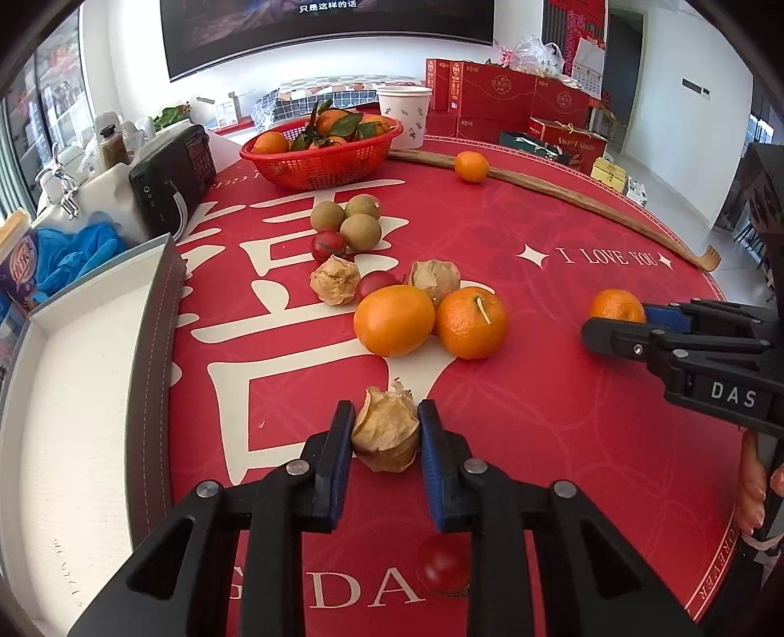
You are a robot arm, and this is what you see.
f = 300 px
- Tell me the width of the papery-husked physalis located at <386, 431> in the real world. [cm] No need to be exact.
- 2 cm
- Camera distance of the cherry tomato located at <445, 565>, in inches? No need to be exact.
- 3 in
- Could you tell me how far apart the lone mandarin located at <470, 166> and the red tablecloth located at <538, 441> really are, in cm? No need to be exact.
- 25 cm
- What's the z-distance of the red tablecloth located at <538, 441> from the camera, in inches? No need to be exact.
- 5 in
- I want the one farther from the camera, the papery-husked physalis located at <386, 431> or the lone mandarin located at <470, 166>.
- the lone mandarin
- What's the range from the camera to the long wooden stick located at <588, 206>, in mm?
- 246 mm
